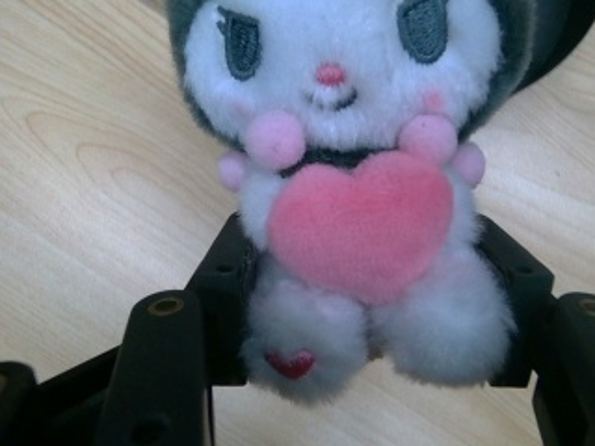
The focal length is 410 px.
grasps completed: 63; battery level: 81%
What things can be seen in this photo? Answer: A plush toy, black gripper fingers and a light wood-grain surface are in view.
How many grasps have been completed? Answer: 63 grasps
distance from camera to the small white plush toy @ (357, 214)? Answer: approximately 57 millimeters
Give the depth of the surface at (413, 281) relative to the camera. Answer: approximately 59 millimeters
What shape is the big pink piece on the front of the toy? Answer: A heart.
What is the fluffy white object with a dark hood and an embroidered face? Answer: It is a plush character toy.
